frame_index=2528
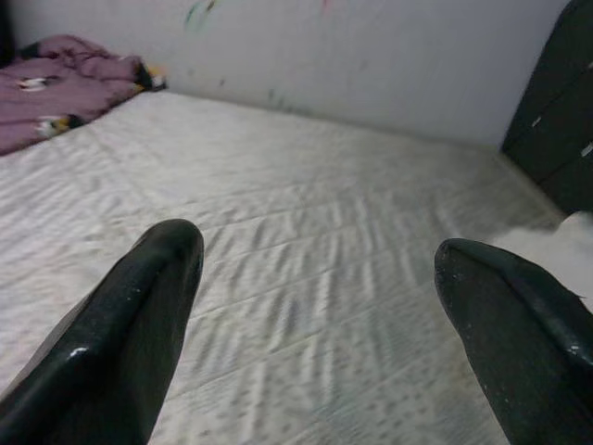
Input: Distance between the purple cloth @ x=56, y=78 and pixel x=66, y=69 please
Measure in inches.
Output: 4.0
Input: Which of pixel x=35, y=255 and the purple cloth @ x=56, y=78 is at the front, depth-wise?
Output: pixel x=35, y=255
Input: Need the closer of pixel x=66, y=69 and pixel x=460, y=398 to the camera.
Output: pixel x=460, y=398
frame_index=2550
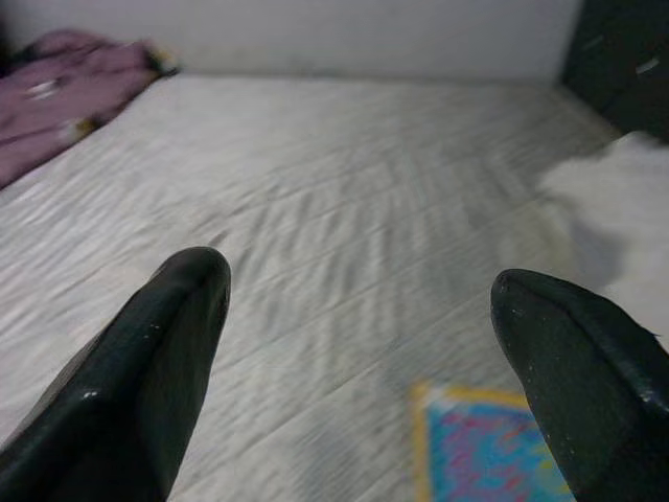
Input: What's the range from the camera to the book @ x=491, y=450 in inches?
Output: 16.7
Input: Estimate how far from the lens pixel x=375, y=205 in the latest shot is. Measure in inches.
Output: 30.9
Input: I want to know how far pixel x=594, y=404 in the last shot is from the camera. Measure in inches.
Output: 2.6
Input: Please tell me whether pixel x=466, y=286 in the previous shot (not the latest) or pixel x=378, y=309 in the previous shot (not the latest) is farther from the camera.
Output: pixel x=378, y=309 in the previous shot (not the latest)
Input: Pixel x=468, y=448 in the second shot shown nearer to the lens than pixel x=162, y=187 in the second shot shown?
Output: yep
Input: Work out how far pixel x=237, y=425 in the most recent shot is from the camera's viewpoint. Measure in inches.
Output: 17.4
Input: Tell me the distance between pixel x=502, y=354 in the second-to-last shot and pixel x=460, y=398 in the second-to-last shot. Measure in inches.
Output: 18.4
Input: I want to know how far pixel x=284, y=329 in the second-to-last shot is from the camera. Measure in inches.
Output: 20.3
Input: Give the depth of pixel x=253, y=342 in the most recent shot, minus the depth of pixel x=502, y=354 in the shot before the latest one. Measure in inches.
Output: 17.9
